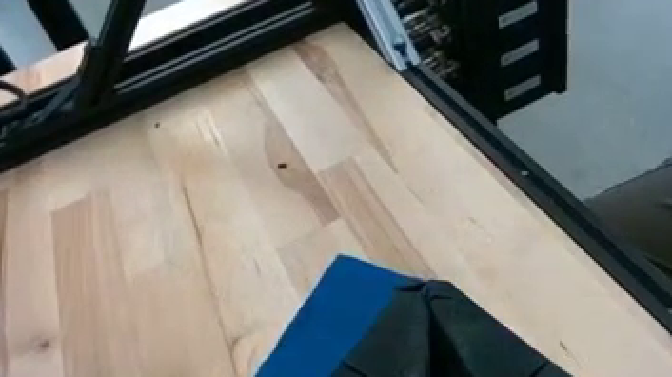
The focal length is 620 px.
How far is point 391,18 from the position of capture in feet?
1.565

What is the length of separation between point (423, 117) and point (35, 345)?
282mm

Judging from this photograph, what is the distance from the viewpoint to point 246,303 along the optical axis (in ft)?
1.139

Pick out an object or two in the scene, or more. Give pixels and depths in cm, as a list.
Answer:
- counter (212, 195): 42.4 cm

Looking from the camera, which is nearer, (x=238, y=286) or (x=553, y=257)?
(x=553, y=257)

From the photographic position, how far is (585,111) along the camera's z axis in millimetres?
1551

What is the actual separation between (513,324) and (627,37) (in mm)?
1709

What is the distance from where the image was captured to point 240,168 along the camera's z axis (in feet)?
1.435

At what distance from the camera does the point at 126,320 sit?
0.362 meters

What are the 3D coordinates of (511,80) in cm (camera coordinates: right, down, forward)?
(18.9, -11.5, 65.6)

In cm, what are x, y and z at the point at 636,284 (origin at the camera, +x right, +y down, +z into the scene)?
(14.5, 4.6, 28.9)

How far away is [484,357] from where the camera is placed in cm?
7.5

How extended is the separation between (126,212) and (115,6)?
0.166 metres

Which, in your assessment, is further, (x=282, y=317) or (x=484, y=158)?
(x=484, y=158)

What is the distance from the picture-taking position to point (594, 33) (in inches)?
70.65

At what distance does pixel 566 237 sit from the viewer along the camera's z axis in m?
0.321

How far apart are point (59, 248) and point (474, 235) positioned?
27.8 centimetres

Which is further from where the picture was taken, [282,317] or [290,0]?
[290,0]
